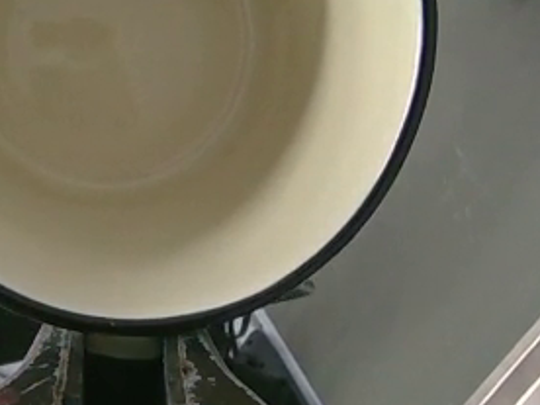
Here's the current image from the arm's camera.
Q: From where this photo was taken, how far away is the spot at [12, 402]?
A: About 0.090 m
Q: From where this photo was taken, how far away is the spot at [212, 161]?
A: About 0.143 m
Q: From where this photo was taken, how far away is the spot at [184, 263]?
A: About 0.127 m
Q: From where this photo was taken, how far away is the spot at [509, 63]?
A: About 0.637 m
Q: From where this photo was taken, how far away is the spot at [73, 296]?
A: About 0.114 m
